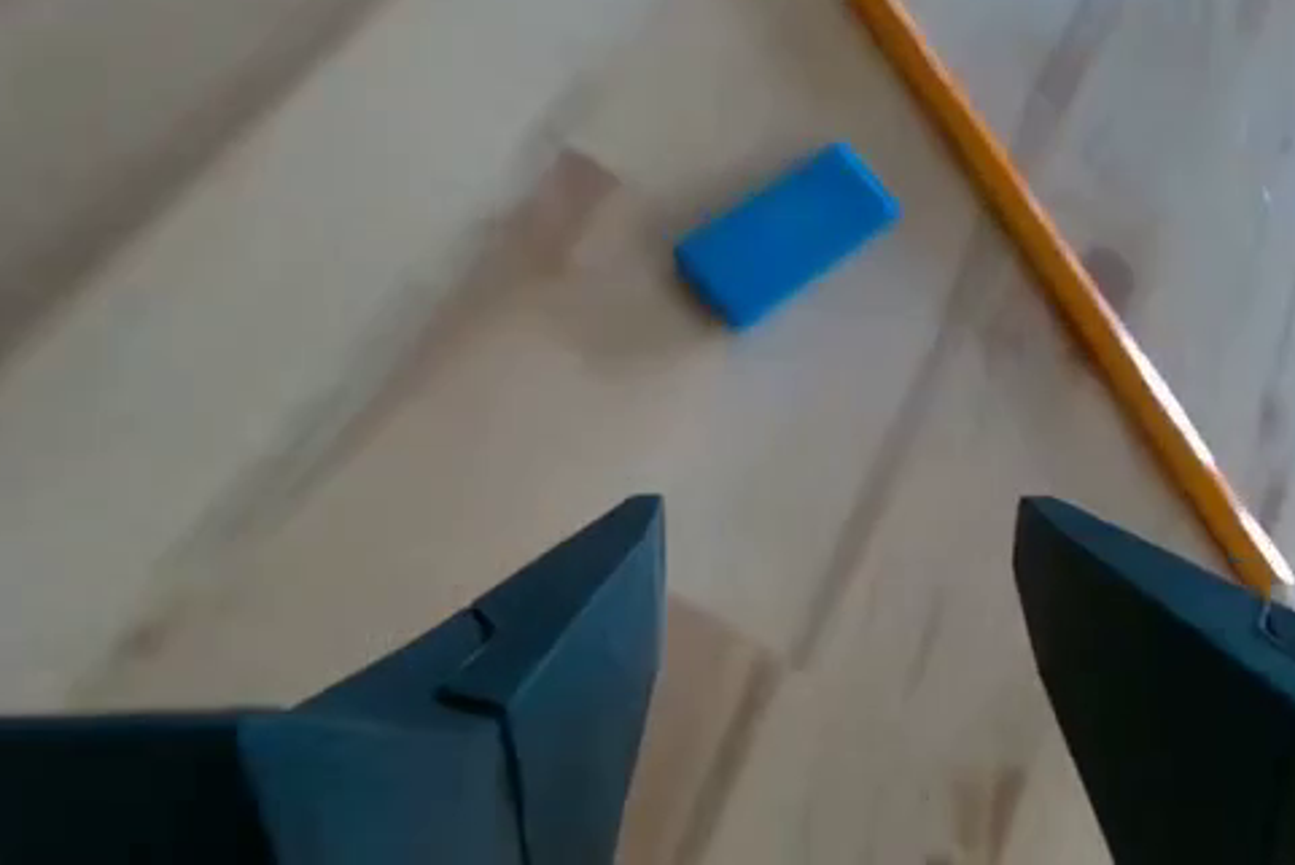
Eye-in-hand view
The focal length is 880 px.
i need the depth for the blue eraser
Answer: Roughly 0.166 meters.
